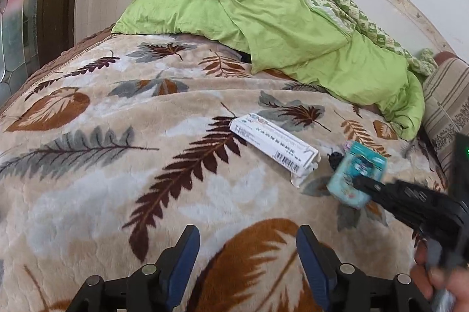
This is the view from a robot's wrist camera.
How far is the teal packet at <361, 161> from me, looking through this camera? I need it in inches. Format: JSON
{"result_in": 9.5}
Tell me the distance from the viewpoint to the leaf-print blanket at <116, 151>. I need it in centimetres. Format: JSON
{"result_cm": 18.7}
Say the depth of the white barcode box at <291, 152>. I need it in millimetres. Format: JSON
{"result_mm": 238}
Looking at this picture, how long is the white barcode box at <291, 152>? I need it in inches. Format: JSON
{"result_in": 4.3}
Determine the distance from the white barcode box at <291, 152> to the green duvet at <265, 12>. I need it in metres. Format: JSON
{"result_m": 0.401}
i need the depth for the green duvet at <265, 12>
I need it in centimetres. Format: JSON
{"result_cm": 37.9}
